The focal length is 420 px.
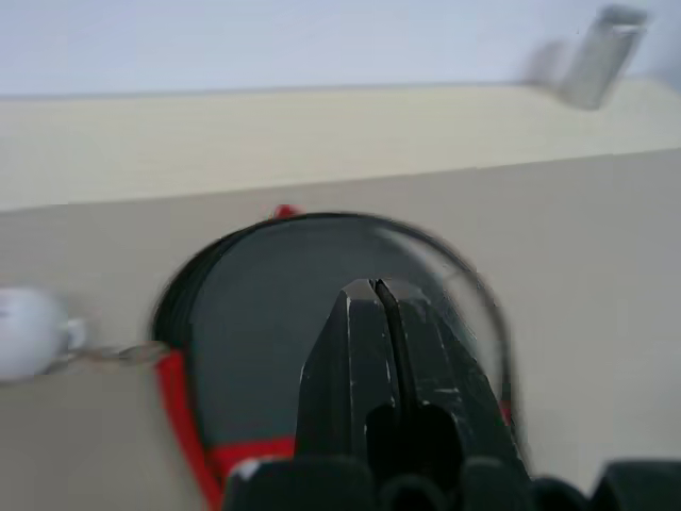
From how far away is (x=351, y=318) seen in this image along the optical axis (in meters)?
0.074

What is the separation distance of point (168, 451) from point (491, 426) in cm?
17.2

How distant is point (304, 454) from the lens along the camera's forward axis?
0.060 m

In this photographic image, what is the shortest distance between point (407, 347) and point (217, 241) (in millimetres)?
234

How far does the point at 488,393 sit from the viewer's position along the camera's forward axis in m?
0.065

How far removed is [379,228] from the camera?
292 mm

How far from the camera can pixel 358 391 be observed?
61 mm

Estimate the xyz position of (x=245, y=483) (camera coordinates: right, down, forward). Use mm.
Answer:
(-11, 26, 49)

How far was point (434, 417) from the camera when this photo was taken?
0.198ft

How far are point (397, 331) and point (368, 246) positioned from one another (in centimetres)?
20.9

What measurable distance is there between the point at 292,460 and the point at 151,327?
0.667 ft

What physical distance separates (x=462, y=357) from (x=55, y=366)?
222 millimetres

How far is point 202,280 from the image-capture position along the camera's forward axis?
0.254 meters

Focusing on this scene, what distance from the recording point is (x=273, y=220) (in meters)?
0.293

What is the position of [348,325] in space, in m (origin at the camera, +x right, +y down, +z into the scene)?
(0.002, 0.012, 0.072)

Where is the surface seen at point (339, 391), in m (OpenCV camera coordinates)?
(0.000, 0.020, 0.062)

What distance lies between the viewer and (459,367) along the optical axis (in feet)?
0.220

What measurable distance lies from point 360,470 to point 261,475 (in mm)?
12
